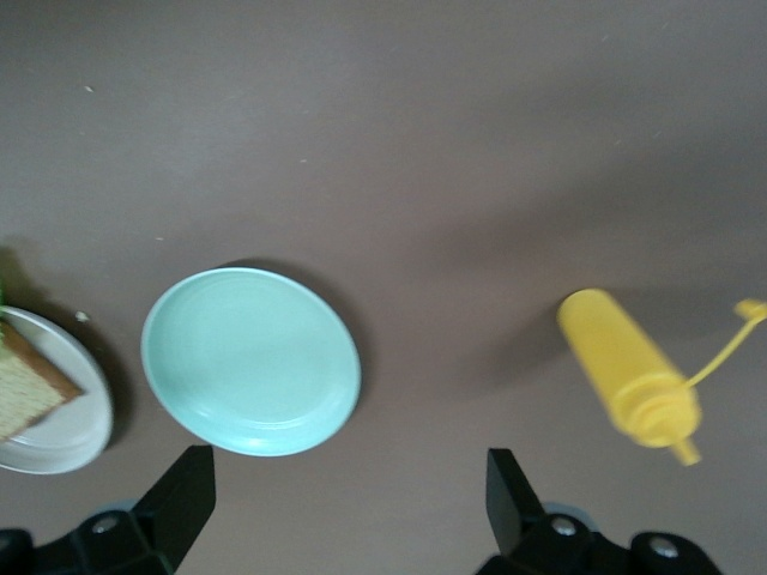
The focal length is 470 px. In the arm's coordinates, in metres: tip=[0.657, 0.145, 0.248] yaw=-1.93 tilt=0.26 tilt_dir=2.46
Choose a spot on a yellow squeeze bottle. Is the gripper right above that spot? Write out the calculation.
Yellow squeeze bottle: pixel (645, 394)
Where the gripper would land: (394, 257)
Gap right in the picture ≈ 0.154 m
Gap up in the picture ≈ -0.040 m
Picture right, in the arm's axes = (cos(yaw), sin(yaw)) = (cos(-1.93), sin(-1.93)) = (-0.352, -0.936)
Picture up, in the arm's axes = (-sin(yaw), cos(yaw)) = (0.936, -0.352)
Move = gap right · picture right + gap up · picture up = 0.154 · (-0.352, -0.936) + (-0.040) · (0.936, -0.352) = (-0.092, -0.130) m
Target = tip + move = (0.657, 0.145) + (-0.092, -0.130) = (0.565, 0.015) m
Distance to move = √((-0.092)² + (-0.130)²) = 0.159 m
Lined up (within 0.02 m)? 0.159 ≥ 0.02, so no
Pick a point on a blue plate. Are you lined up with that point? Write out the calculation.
Blue plate: pixel (252, 359)
Where the gripper would land: (394, 257)
Gap right in the picture ≈ -0.135 m
Gap up in the picture ≈ -0.102 m
Picture right, in the arm's axes = (cos(yaw), sin(yaw)) = (cos(-1.93), sin(-1.93)) = (-0.352, -0.936)
Picture up, in the arm's axes = (-sin(yaw), cos(yaw)) = (0.936, -0.352)
Move = gap right · picture right + gap up · picture up = -0.135 · (-0.352, -0.936) + (-0.102) · (0.936, -0.352) = (-0.048, 0.162) m
Target = tip + move = (0.657, 0.145) + (-0.048, 0.162) = (0.609, 0.307) m
Distance to move = √((-0.048)² + 0.162²) = 0.169 m
Lined up (within 0.02 m)? 0.169 ≥ 0.02, so no
